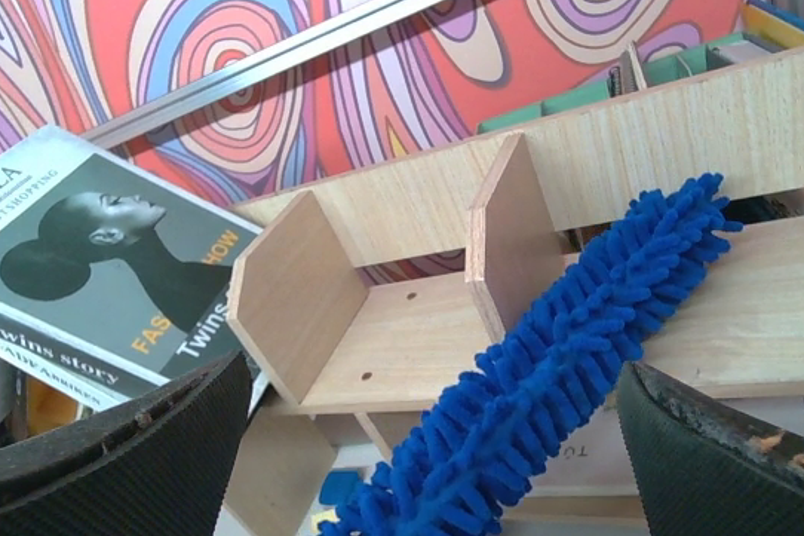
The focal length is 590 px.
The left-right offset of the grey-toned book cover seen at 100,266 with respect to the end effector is 253 millimetres left.
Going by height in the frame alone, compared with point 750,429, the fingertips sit higher.
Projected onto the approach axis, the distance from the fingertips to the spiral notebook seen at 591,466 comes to 101 millimetres.
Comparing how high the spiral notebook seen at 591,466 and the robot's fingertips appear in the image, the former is lower.
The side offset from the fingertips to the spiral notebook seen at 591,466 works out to 112 millimetres right.
